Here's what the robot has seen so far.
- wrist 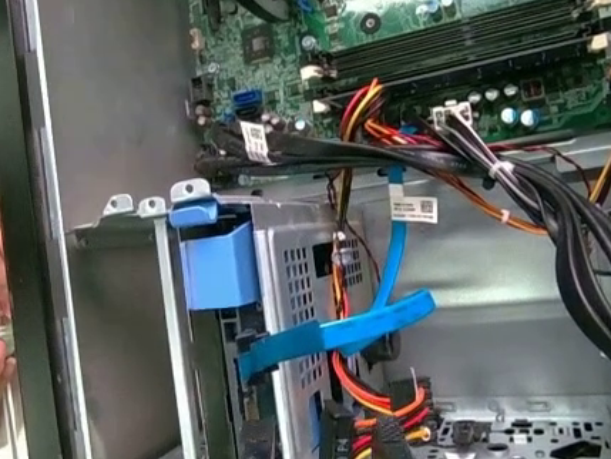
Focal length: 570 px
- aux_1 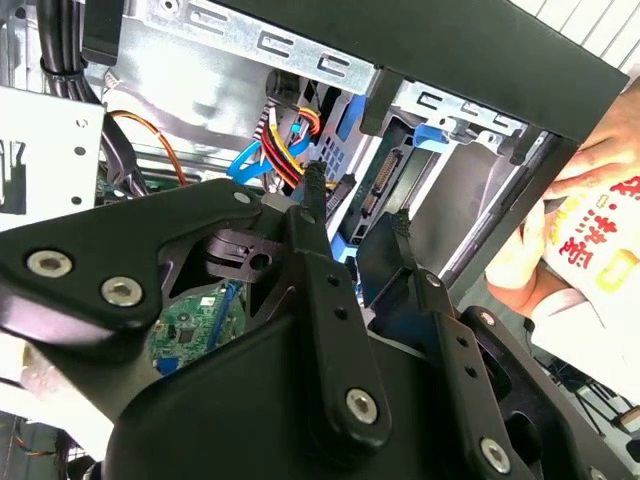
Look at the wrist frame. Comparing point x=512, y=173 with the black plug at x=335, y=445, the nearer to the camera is the black plug at x=335, y=445.
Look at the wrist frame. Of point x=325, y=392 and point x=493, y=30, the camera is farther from point x=493, y=30.
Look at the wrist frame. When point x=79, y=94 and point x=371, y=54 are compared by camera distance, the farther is point x=371, y=54.
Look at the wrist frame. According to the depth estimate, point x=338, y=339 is 164 millimetres from the camera.
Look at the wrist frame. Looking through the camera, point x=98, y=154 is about 276 millimetres away.
